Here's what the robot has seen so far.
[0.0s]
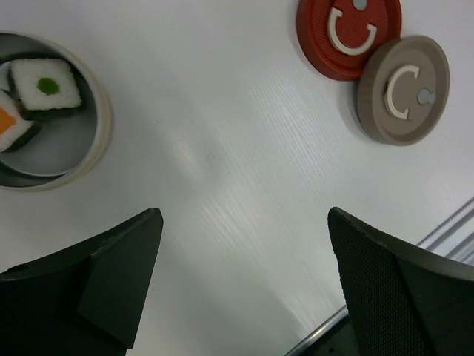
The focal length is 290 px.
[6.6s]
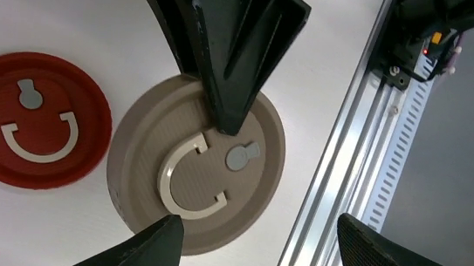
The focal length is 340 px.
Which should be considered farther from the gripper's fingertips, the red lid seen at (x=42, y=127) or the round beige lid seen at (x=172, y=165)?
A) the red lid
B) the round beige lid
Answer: A
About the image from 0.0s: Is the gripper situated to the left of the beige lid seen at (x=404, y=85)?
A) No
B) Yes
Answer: B
